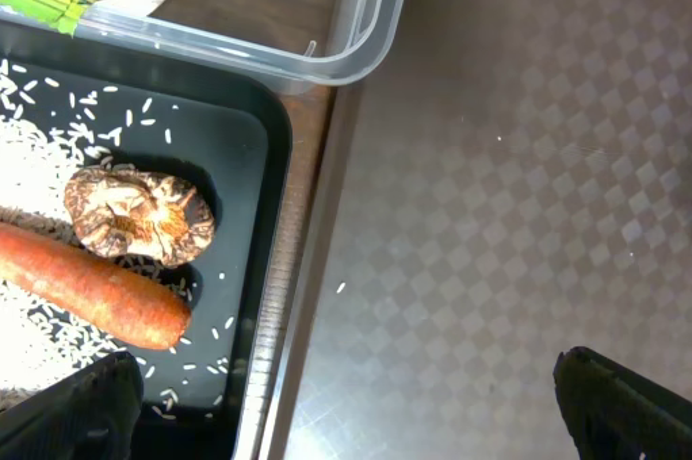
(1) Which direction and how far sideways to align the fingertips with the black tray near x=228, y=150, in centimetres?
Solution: 6.0cm left.
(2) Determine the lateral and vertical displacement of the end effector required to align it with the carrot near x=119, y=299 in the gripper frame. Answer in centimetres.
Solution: The gripper should go 9.9cm left and 4.3cm down.
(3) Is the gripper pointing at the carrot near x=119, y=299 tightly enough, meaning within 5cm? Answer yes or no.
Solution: No.
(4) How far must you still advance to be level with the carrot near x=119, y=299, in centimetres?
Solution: Roughly 8.3cm ahead of the tips.
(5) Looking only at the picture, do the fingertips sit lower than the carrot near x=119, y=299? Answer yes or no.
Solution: Yes.
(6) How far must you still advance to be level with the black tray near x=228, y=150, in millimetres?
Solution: 141mm along the approach axis.
